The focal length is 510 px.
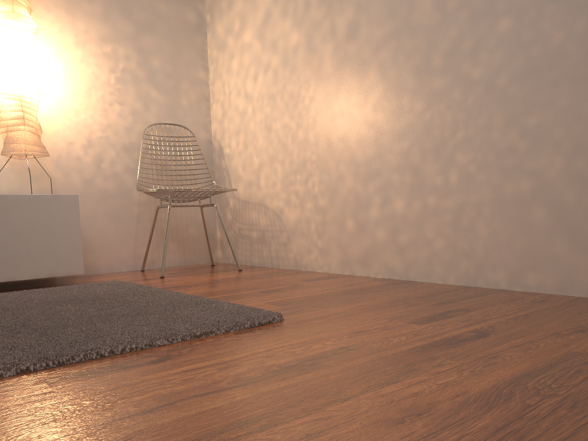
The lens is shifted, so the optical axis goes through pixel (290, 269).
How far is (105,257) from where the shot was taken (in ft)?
9.86

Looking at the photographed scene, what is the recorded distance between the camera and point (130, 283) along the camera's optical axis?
2.31m

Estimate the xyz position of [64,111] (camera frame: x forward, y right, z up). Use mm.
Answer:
(2815, -1256, 878)

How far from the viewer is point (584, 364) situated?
0.97 meters

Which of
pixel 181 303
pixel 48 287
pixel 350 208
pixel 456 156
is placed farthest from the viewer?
pixel 350 208

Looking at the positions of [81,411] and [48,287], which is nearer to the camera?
[81,411]

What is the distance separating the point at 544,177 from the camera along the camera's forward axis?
1.76 m

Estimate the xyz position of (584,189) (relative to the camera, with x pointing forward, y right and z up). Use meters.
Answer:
(1.66, 0.96, 0.26)

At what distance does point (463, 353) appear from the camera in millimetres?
1076

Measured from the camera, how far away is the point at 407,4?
2.12 meters

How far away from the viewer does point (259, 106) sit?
2.98 m

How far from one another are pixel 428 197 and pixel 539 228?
1.59 ft

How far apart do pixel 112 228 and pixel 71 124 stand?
62 centimetres

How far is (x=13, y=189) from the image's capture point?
2681mm

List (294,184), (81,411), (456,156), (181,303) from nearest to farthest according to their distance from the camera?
(81,411) < (181,303) < (456,156) < (294,184)

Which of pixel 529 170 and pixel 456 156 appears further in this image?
pixel 456 156

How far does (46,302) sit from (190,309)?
0.62 meters

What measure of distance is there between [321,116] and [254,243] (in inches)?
36.1

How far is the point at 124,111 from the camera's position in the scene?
303 cm

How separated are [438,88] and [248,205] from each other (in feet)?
4.74

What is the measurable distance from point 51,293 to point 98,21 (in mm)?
1742

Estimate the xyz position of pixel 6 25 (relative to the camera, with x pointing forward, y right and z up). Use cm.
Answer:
(239, -134, 115)

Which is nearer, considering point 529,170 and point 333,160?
point 529,170
